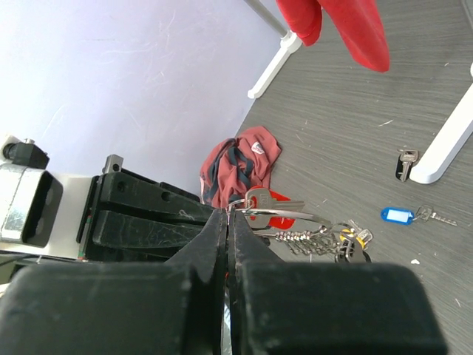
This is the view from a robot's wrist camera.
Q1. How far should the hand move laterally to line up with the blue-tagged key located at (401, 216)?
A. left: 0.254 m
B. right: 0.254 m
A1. B.

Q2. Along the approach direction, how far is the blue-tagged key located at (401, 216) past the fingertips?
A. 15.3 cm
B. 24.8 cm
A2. A.

